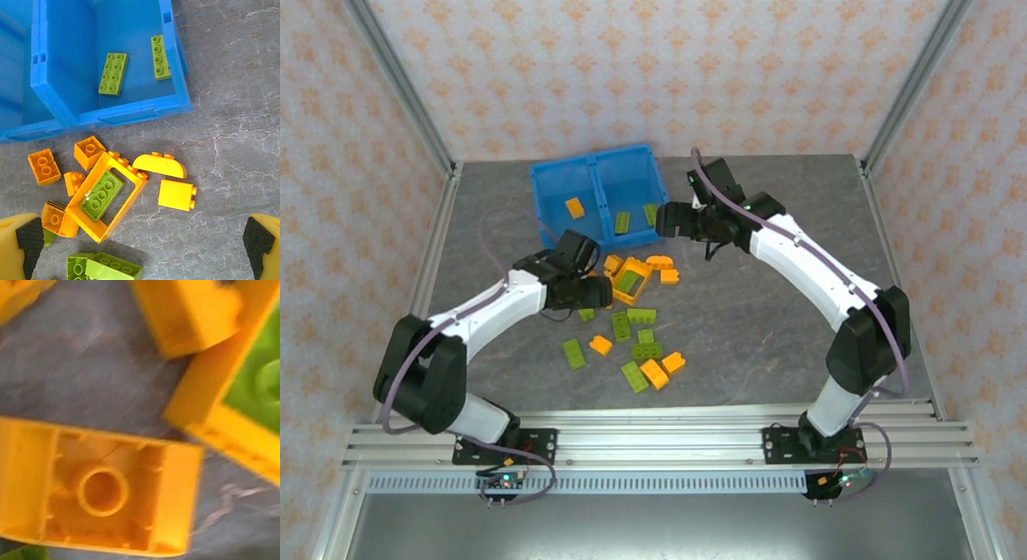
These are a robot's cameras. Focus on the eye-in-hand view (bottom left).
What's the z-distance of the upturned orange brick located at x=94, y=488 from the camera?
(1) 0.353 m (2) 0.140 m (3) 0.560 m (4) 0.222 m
(2)
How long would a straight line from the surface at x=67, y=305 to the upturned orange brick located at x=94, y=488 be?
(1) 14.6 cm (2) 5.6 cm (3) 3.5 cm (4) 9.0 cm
(2)
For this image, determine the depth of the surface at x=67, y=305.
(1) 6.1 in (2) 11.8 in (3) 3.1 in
(1)
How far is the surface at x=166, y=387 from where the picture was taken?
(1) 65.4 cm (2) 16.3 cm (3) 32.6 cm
(2)
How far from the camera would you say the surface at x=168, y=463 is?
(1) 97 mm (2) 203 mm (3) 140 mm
(3)
